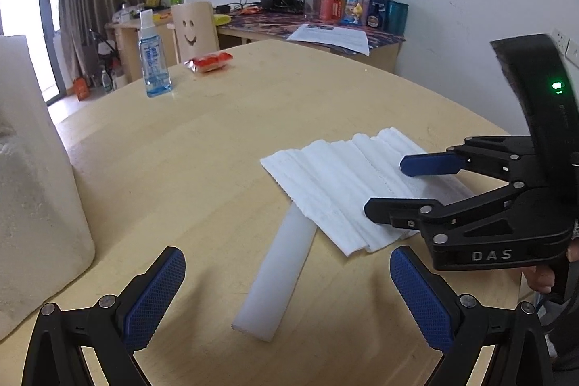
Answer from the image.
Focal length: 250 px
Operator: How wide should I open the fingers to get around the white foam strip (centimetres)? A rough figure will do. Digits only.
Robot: 2
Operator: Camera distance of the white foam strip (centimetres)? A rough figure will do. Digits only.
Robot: 13
